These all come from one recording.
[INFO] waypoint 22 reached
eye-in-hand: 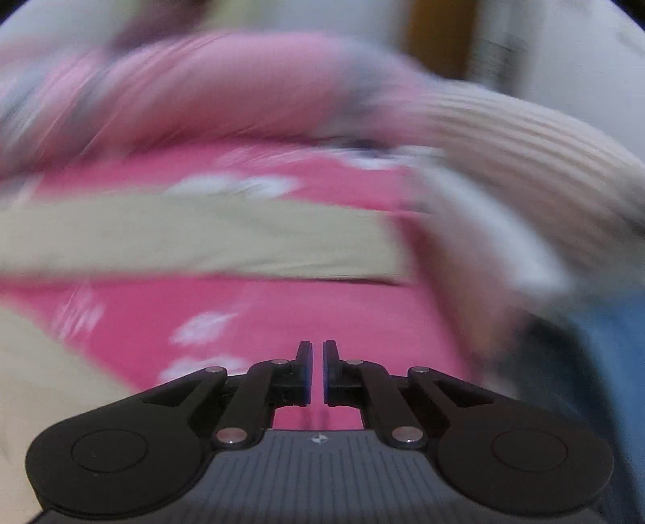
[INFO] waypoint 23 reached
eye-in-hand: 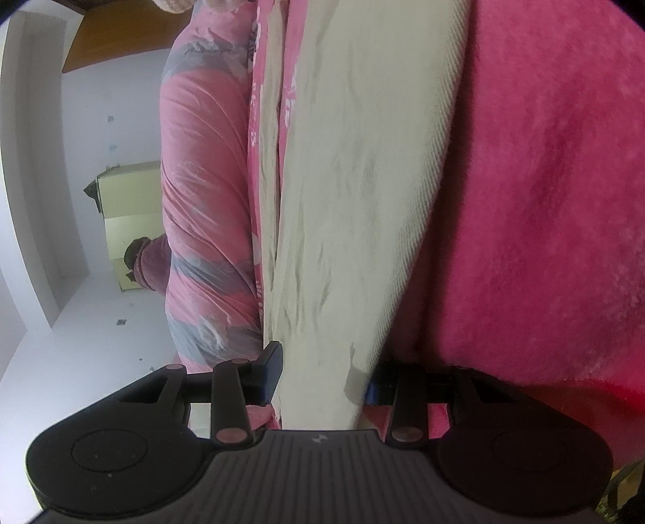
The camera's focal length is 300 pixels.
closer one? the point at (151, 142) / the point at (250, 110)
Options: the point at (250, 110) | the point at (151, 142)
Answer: the point at (250, 110)
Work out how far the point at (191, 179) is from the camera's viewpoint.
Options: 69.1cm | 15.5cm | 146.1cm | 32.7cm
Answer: 69.1cm
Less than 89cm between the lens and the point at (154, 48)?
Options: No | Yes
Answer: No
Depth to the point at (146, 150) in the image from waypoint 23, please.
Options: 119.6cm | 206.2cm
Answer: 206.2cm
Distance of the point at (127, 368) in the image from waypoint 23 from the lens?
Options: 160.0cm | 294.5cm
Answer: 160.0cm
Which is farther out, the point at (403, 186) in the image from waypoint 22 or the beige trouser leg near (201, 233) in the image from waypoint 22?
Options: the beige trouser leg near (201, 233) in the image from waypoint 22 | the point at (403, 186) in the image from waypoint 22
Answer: the point at (403, 186) in the image from waypoint 22
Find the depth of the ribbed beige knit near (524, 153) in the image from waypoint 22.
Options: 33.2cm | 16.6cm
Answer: 16.6cm
